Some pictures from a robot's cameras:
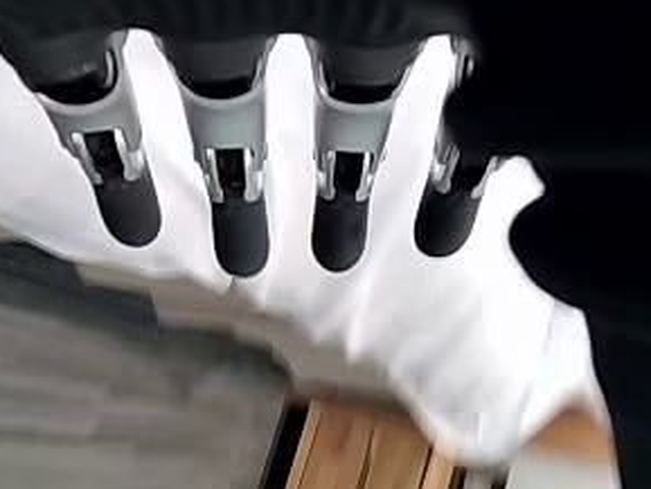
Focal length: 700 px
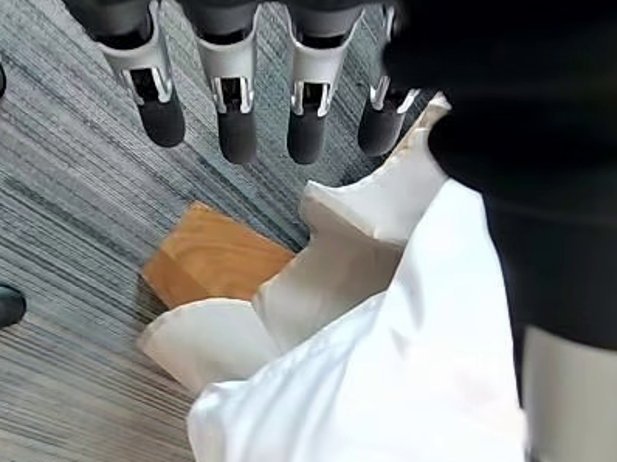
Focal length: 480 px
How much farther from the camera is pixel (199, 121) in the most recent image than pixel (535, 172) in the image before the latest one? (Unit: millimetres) 542 millimetres
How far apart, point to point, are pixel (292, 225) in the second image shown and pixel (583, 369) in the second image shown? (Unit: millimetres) 666 millimetres
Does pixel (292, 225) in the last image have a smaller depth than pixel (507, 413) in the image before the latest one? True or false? true
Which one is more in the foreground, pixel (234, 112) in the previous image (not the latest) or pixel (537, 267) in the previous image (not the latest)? pixel (537, 267) in the previous image (not the latest)
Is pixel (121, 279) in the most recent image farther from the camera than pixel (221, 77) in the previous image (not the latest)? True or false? true
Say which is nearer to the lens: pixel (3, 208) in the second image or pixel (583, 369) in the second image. pixel (583, 369) in the second image
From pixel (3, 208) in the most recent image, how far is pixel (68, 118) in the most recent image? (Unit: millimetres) 128 millimetres
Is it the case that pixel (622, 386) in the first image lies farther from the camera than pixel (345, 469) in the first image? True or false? false
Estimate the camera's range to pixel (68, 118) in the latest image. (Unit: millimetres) 541 millimetres
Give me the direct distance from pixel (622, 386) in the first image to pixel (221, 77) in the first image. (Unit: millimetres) 80 millimetres
